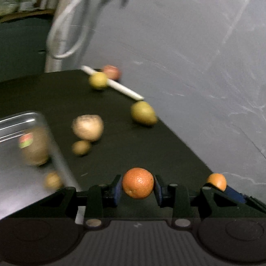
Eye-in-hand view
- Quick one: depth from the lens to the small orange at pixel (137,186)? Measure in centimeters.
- That's 12.6 centimeters.
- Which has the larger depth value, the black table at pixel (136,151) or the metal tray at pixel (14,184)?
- The black table is more distant.
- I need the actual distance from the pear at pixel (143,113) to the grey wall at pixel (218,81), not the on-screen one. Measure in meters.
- Close to 0.207 meters.
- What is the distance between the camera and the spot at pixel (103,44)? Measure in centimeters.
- 54.6 centimeters.
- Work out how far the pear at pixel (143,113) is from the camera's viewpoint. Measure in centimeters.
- 37.1 centimeters or so.
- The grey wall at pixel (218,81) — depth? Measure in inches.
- I'd say 12.4 inches.
